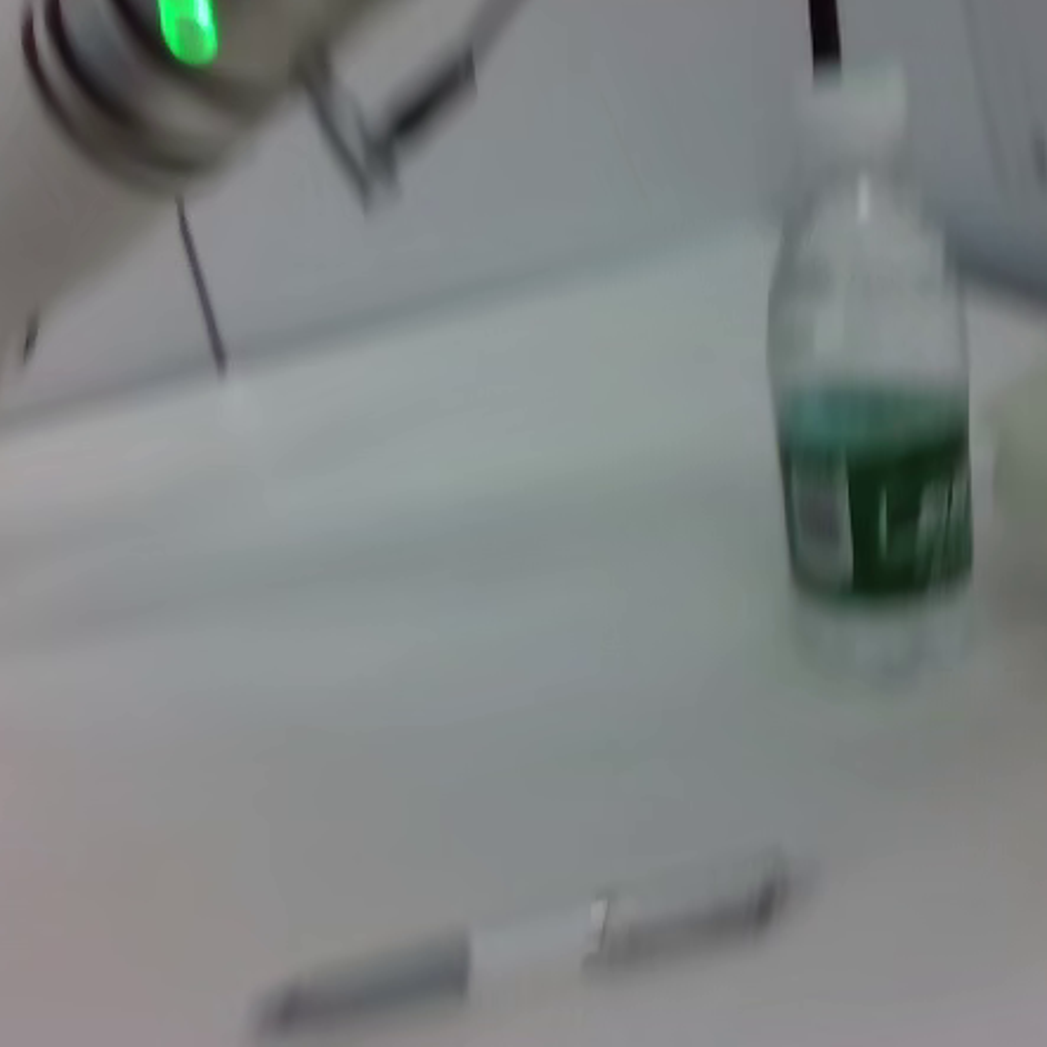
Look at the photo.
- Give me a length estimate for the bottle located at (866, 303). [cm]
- 18.5 centimeters
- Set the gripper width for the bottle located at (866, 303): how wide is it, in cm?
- 5.7 centimeters
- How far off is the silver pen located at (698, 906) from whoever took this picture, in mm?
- 376 millimeters
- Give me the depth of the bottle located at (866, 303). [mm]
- 407 millimeters
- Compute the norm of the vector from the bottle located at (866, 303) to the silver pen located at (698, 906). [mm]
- 172 millimeters
